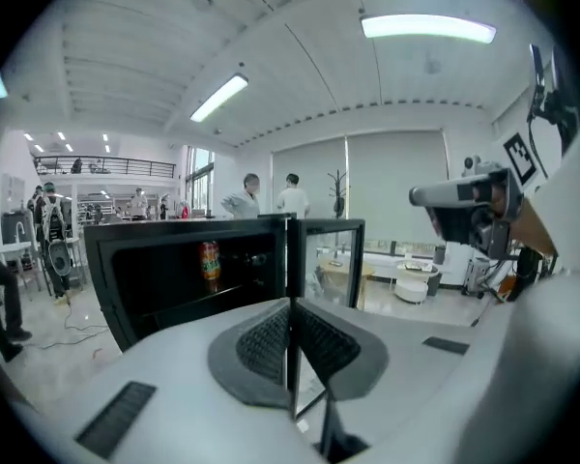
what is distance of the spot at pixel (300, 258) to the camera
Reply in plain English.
About 0.32 meters from the camera.
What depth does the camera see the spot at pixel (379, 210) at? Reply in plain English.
I'd estimate 2.24 meters.
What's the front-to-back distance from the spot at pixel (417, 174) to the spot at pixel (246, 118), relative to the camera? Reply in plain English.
Approximately 0.36 meters.
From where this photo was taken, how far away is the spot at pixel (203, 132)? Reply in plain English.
Close to 2.51 meters.
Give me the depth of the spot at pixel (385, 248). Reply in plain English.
Approximately 2.29 meters.
